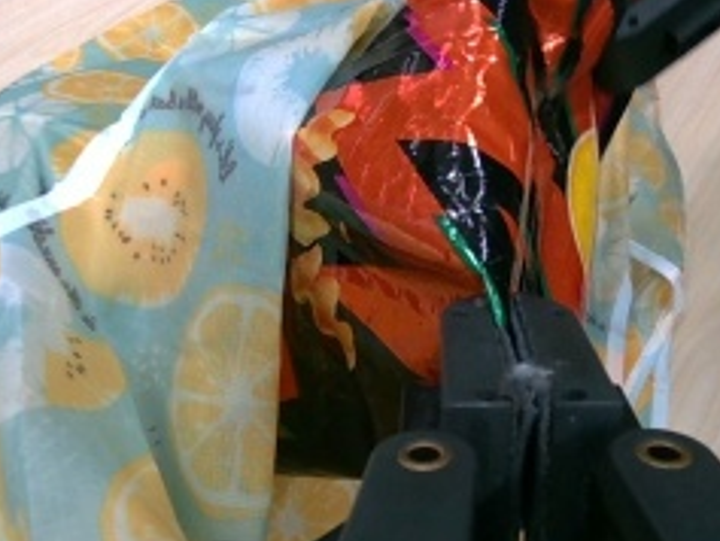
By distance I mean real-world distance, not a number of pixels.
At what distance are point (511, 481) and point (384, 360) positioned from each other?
61 millimetres

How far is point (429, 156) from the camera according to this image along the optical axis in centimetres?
13.3

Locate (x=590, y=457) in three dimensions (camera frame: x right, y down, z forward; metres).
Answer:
(0.028, 0.023, 0.077)

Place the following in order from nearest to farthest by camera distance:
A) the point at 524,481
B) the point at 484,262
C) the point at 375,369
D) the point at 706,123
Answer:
the point at 524,481
the point at 484,262
the point at 375,369
the point at 706,123

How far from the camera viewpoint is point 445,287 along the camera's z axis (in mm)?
128

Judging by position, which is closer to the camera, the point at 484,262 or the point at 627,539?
the point at 627,539

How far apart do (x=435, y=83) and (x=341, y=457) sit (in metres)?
0.09

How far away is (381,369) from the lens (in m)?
0.14

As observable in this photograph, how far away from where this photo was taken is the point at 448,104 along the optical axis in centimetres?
13.9

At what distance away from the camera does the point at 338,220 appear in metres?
0.14

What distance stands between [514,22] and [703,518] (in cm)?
12.4

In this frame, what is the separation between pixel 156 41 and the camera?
34.0cm

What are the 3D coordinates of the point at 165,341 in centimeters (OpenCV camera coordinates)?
(-4.7, 1.8, 16.9)

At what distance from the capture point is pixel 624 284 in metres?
0.28

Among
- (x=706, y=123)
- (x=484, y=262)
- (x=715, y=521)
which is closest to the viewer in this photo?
(x=715, y=521)

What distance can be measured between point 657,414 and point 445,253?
0.19 m

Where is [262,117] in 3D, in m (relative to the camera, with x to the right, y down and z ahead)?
(-0.022, -0.035, 0.158)

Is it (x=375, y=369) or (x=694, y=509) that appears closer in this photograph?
(x=694, y=509)

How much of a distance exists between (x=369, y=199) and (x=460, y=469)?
0.07 meters

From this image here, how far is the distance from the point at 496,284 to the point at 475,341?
0.03m

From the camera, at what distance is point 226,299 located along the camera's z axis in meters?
0.16

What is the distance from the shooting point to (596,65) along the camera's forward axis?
17.7cm

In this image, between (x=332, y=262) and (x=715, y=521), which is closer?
(x=715, y=521)
